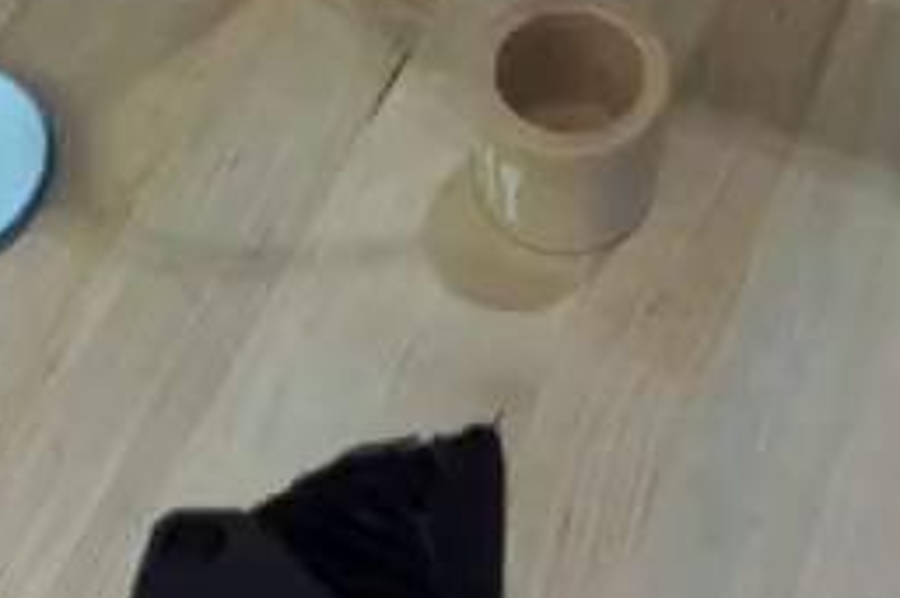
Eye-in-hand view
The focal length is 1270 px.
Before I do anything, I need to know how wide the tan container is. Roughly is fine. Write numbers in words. two inches
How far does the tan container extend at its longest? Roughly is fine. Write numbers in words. three inches
